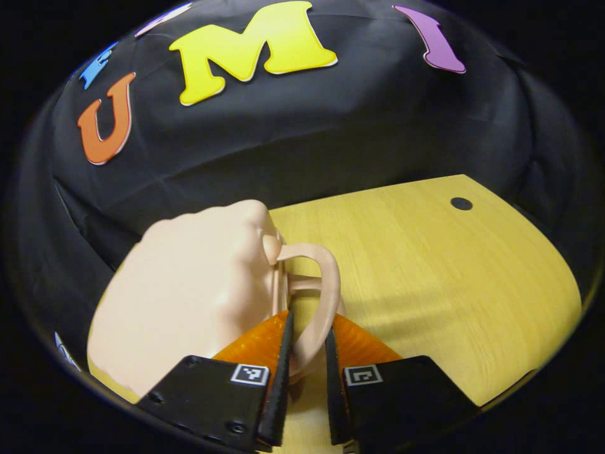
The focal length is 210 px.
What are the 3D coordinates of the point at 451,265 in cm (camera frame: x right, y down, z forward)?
(21.7, 6.3, 22.8)

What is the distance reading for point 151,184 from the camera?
1.274 feet

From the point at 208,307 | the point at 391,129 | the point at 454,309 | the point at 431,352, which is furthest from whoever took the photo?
the point at 391,129

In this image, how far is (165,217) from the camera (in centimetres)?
44.9

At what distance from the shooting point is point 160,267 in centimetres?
14.6

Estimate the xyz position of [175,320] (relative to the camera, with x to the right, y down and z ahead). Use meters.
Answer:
(-0.091, 0.074, 0.105)

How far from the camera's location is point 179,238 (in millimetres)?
171

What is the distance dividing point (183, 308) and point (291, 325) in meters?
0.078

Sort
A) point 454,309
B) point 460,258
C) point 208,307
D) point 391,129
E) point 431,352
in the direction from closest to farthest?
point 208,307
point 431,352
point 454,309
point 460,258
point 391,129

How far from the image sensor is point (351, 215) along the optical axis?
37.7cm

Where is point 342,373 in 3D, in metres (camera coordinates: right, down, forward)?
(0.015, 0.070, 0.061)

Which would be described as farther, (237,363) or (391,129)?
(391,129)

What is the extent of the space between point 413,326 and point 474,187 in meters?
0.426

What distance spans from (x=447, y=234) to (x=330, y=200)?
25.1 centimetres

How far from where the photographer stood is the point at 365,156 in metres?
0.362

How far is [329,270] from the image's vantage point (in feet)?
0.438

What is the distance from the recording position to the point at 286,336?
98 mm

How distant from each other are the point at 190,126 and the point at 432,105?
0.502m

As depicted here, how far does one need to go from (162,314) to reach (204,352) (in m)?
0.054

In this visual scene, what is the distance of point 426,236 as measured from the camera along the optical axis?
28.6 cm

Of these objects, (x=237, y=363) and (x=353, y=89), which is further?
(x=353, y=89)

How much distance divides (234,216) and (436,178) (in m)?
0.477

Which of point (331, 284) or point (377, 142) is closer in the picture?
point (331, 284)
